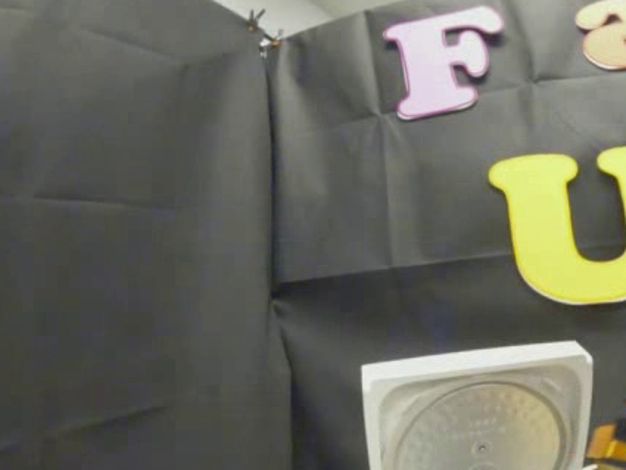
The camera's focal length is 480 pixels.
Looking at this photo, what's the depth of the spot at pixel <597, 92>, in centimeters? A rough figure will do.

83 centimeters

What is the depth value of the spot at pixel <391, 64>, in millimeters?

1134 millimeters

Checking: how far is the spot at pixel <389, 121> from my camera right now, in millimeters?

1088 millimeters

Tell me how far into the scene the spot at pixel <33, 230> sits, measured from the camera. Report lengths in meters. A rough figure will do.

0.70 meters

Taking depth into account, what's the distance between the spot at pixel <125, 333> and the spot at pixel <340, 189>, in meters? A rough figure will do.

0.60 meters

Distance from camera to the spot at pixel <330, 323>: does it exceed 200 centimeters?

no

